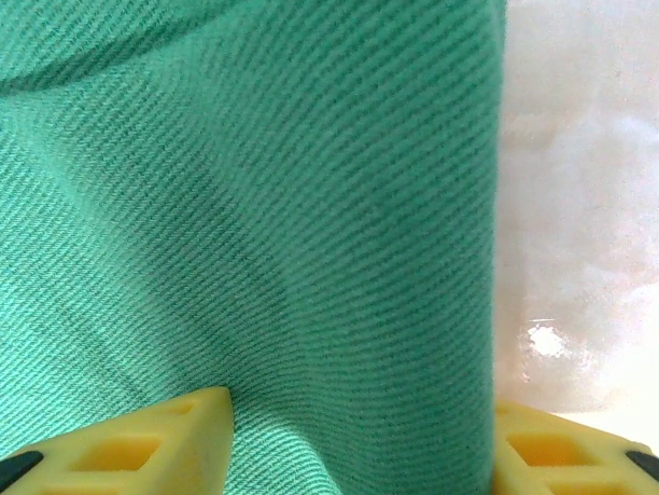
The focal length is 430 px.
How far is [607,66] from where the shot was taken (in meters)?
0.073

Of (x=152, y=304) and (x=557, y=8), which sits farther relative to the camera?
(x=152, y=304)

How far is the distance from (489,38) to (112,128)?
7.0cm

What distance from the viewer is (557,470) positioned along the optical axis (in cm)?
6.0

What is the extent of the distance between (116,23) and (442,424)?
0.091m

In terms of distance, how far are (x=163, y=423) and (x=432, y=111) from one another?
0.069 meters

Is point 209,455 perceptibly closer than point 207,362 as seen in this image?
Yes

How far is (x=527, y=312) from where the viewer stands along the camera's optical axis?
0.089m

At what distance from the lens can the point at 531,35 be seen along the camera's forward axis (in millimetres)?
73

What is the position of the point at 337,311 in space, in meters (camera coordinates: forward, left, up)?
(0.075, -0.001, -0.011)

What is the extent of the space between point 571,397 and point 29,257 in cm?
12.7

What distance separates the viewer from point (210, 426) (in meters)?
0.080

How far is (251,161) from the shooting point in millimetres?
77

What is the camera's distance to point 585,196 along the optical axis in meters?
0.080

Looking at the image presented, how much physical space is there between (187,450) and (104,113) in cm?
6.4

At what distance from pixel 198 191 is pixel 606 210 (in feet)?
0.262

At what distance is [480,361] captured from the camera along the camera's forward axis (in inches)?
2.73

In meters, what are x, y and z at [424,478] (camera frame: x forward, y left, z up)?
(0.072, -0.016, -0.040)

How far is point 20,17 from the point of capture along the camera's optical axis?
7.5cm

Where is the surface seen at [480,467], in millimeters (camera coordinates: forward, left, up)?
(67, -24, -35)
